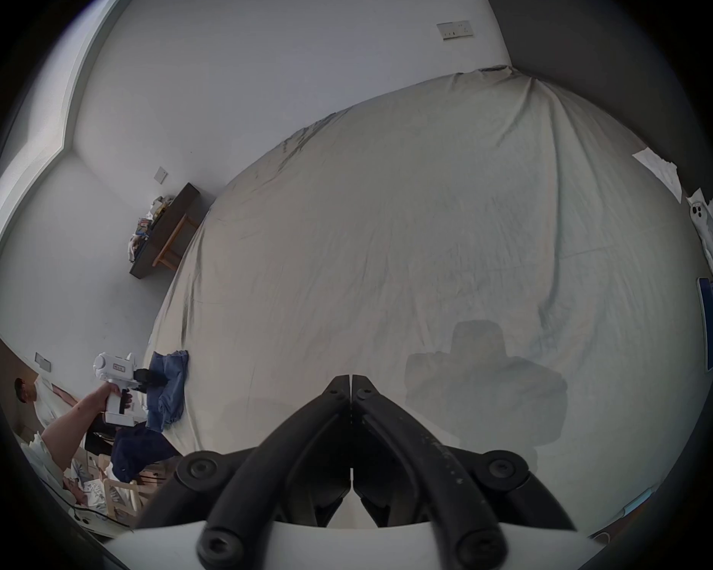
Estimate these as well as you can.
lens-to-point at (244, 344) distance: 14 in
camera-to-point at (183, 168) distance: 44 in
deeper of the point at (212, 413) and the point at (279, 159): the point at (279, 159)
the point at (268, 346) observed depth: 13 in
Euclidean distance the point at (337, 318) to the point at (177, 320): 26 in
